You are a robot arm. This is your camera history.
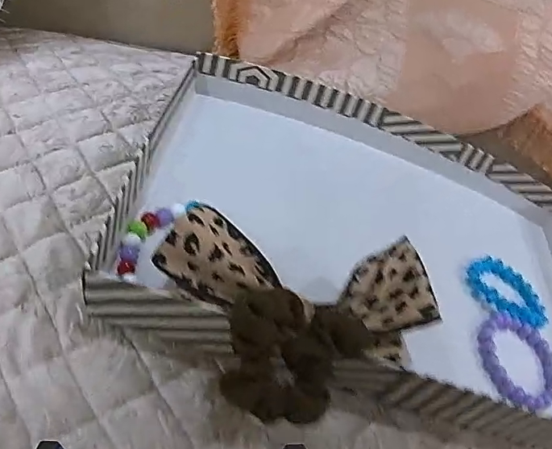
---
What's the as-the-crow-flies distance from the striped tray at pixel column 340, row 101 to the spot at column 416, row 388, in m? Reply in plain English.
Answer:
roughly 0.233 metres
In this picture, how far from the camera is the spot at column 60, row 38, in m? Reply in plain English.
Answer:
It's roughly 0.452 metres from the lens.
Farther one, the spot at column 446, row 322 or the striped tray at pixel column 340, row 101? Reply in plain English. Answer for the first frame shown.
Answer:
The striped tray at pixel column 340, row 101 is further.
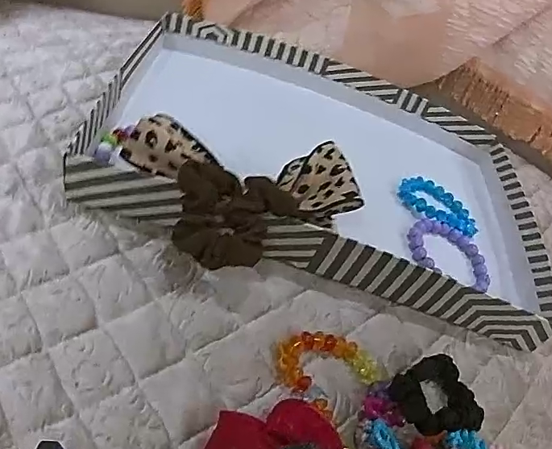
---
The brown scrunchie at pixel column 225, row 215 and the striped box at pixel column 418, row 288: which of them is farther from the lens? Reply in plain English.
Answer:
the striped box
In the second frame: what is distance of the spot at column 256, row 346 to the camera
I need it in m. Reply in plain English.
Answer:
0.245 metres or so.
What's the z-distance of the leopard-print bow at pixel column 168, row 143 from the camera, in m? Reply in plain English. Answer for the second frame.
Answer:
About 0.277 metres from the camera.
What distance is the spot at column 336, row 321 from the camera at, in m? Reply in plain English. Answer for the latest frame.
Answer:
Approximately 0.276 metres.
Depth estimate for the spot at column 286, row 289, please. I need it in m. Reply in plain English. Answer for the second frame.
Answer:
Looks like 0.279 metres.
